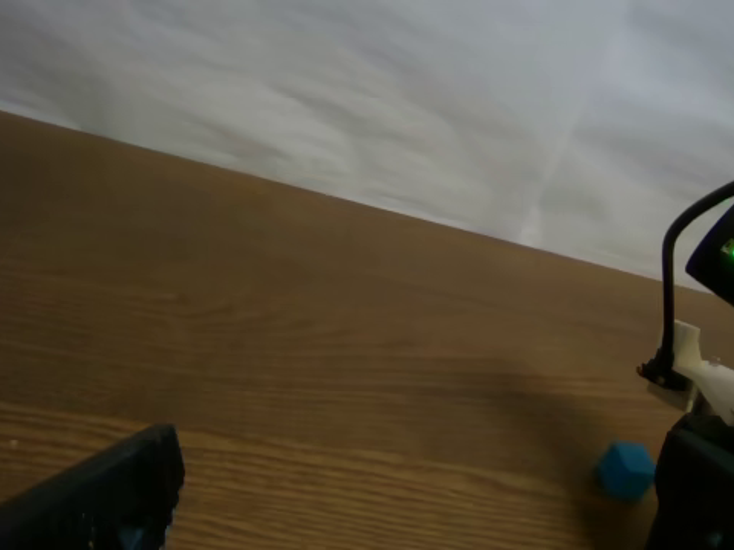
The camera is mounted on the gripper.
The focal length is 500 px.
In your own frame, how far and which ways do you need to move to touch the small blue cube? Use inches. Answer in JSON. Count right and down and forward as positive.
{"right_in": 5, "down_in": 8, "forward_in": 7}
